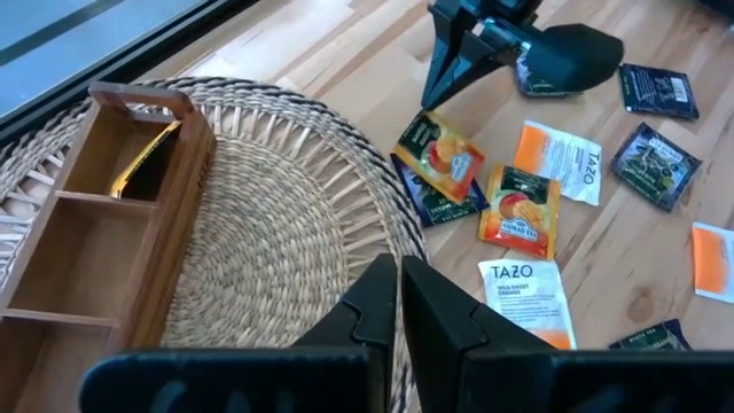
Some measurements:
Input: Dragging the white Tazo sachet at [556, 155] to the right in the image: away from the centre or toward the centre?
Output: Away from the centre.
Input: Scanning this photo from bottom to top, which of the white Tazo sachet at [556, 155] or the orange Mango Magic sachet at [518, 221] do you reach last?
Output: The white Tazo sachet.
